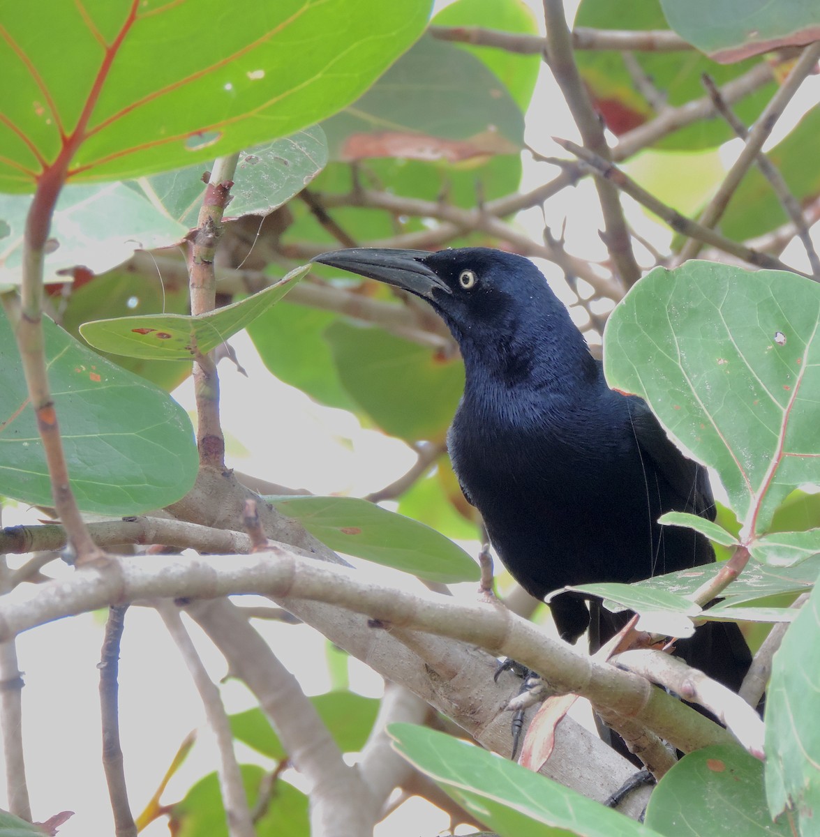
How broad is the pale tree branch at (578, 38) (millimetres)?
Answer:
7 mm
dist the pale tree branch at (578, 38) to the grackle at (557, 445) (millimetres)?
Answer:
157 mm
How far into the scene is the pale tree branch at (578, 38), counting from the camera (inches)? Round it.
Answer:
22 in
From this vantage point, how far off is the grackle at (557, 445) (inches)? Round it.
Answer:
19 in
